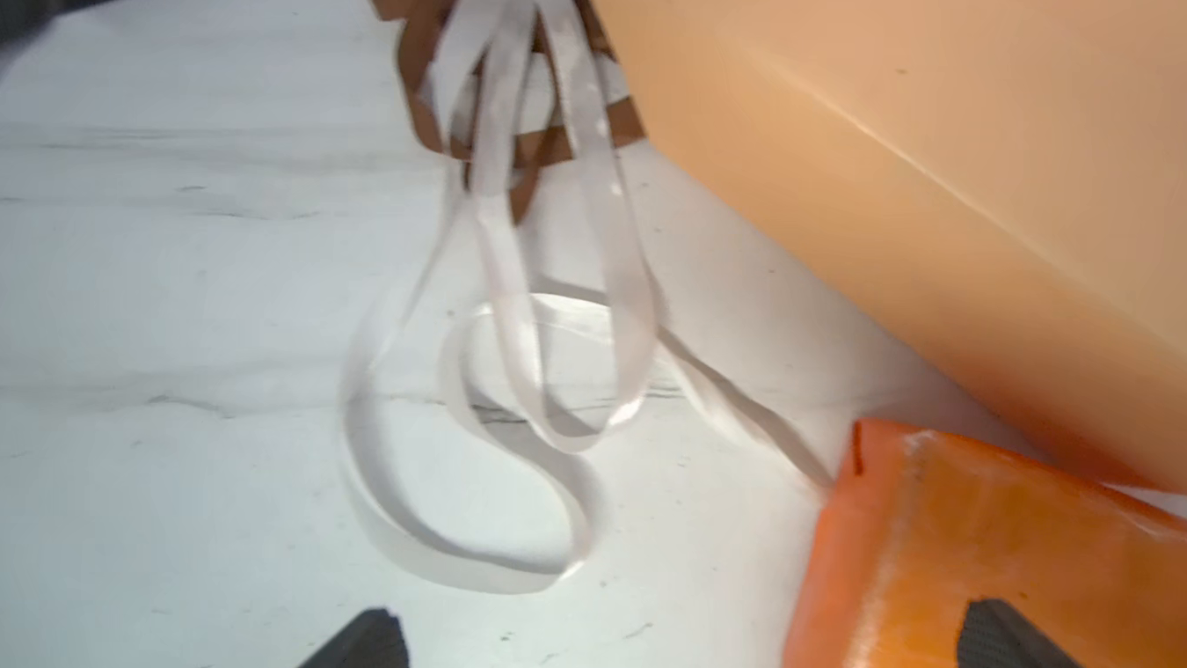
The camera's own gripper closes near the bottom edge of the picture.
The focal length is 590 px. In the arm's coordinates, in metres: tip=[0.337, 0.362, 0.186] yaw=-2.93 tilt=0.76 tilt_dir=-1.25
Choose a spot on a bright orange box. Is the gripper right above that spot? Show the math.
Bright orange box: at (1030, 560)
Spot straight below the gripper: (719, 546)
Error right in the image ~ 0.093 m
Error up in the image ~ 0.005 m (as if seen from straight overhead; perspective puts the point's pixel below the landing spot)
Image right, in the arm's axes = (cos(yaw), sin(yaw)) = (cos(-2.93), sin(-2.93)) = (-0.978, -0.210)
Image up, in the arm's axes = (-sin(yaw), cos(yaw)) = (0.210, -0.978)
Move = error right * image right + error up * image up = 0.093 * (-0.978, -0.210) + 0.005 * (0.210, -0.978) = (-0.090, -0.024) m
Goal = tip + move = (0.337, 0.362) + (-0.090, -0.024) = (0.247, 0.338) m
Distance to move = sqrt((-0.090)**2 + (-0.024)**2) = 0.093 m
Lined up (within 0.02 m)? 0.093 >= 0.02, so no
